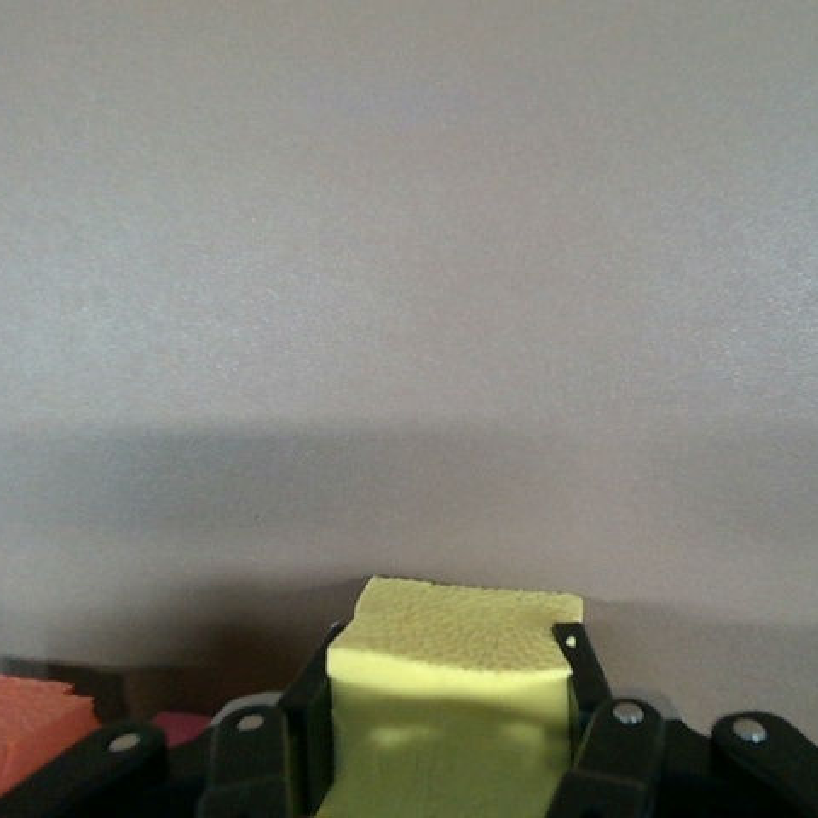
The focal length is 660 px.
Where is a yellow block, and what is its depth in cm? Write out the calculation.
Location: (450, 673)
Opposite edges: (333, 696), (568, 713)
Apparent size = sqrt((568 - 333)^2 + (713 - 696)^2) = 236 px
Physical size ≈ 4.6 cm
Distance from the camera = focal length * physical size / apparent size = 660 * 4.6 / 236 = 12.9 cm
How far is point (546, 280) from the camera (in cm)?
18.3
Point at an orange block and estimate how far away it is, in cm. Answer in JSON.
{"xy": [14, 723], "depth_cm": 15.6}
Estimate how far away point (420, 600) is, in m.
0.168
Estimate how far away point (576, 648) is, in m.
0.143
